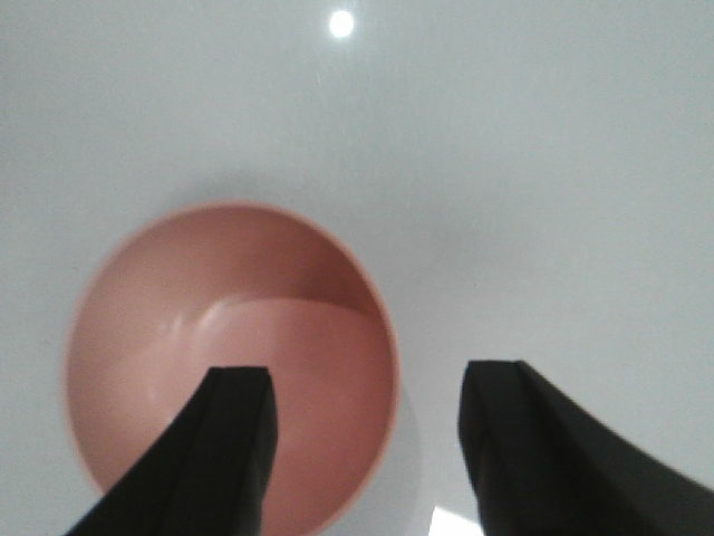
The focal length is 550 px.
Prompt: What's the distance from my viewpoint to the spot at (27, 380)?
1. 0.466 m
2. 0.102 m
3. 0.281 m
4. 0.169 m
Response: 3

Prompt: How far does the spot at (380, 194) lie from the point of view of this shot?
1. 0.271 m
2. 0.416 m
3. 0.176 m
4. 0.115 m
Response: 1

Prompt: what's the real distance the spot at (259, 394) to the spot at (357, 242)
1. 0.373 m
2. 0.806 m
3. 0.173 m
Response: 3

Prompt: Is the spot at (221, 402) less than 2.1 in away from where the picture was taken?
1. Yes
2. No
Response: 2

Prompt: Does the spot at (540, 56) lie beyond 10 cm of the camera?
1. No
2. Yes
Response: 2

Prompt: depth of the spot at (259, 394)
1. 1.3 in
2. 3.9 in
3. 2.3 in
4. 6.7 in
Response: 2

